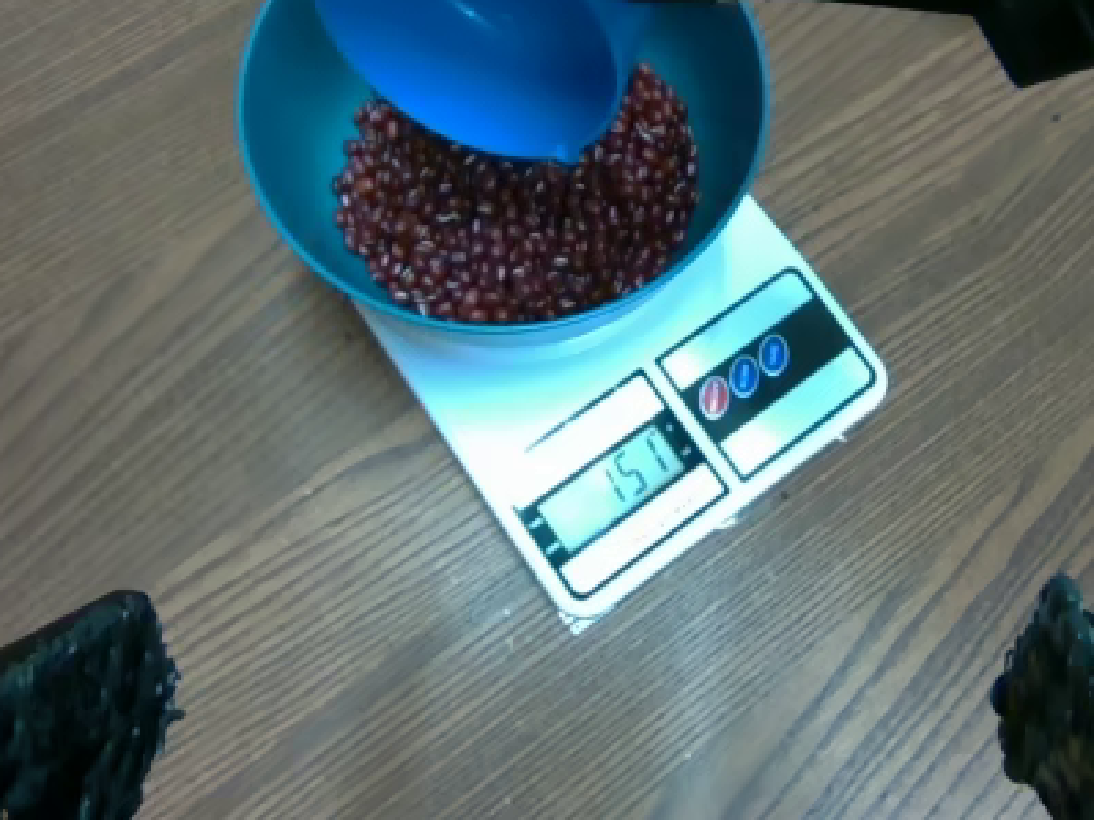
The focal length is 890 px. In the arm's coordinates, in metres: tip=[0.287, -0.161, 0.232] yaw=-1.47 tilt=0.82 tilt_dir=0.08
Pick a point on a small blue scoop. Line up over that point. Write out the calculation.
Small blue scoop: pixel (481, 26)
Spot straight below the gripper: (586, 663)
Error right in the image ~ -0.031 m
Error up in the image ~ 0.159 m
Image right, in the arm's axes = (cos(yaw), sin(yaw)) = (cos(-1.47), sin(-1.47)) = (0.101, -0.995)
Image up, in the arm's axes = (-sin(yaw), cos(yaw)) = (0.995, 0.101)
Move = error right * image right + error up * image up = -0.031 * (0.101, -0.995) + 0.159 * (0.995, 0.101) = (0.155, 0.047) m
New position = tip + move = (0.287, -0.161) + (0.155, 0.047) = (0.442, -0.114) m
Length of the move = sqrt(0.155**2 + 0.047**2) = 0.162 m
Lined up to begin with (within 0.02 m)? 0.162 >= 0.02, so no
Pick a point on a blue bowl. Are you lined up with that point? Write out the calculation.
Blue bowl: pixel (305, 91)
Spot straight below the gripper: (586, 663)
Error right in the image ~ -0.100 m
Error up in the image ~ 0.183 m
Image right, in the arm's axes = (cos(yaw), sin(yaw)) = (cos(-1.47), sin(-1.47)) = (0.101, -0.995)
Image up, in the arm's axes = (-sin(yaw), cos(yaw)) = (0.995, 0.101)
Move = error right * image right + error up * image up = -0.100 * (0.101, -0.995) + 0.183 * (0.995, 0.101) = (0.172, 0.118) m
New position = tip + move = (0.287, -0.161) + (0.172, 0.118) = (0.459, -0.043) m
Length of the move = sqrt(0.172**2 + 0.118**2) = 0.209 m
Lined up (within 0.02 m)? 0.209 >= 0.02, so no
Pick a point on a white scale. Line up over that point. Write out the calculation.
White scale: pixel (629, 426)
Spot straight below the gripper: (586, 663)
Error right in the image ~ 0.015 m
Error up in the image ~ 0.082 m
Image right, in the arm's axes = (cos(yaw), sin(yaw)) = (cos(-1.47), sin(-1.47)) = (0.101, -0.995)
Image up, in the arm's axes = (-sin(yaw), cos(yaw)) = (0.995, 0.101)
Move = error right * image right + error up * image up = 0.015 * (0.101, -0.995) + 0.082 * (0.995, 0.101) = (0.083, -0.007) m
New position = tip + move = (0.287, -0.161) + (0.083, -0.007) = (0.370, -0.168) m
Length of the move = sqrt(0.083**2 + (-0.007)**2) = 0.083 m
Lined up to begin with (within 0.02 m)? 0.083 >= 0.02, so no
